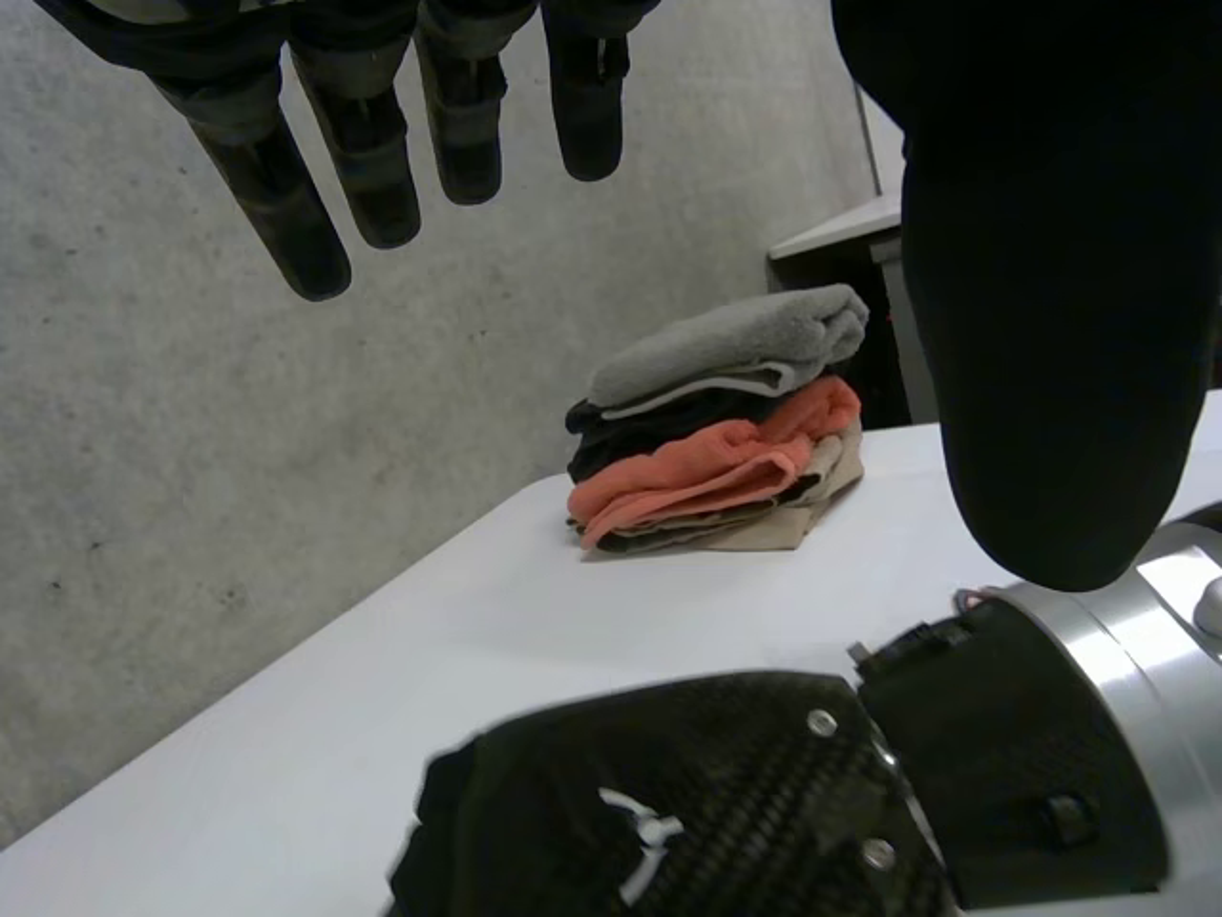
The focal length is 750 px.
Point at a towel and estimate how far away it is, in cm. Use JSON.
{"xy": [804, 329], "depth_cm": 54.8}
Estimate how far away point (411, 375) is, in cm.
87.4
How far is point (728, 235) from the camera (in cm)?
160.2
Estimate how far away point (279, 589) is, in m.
0.719
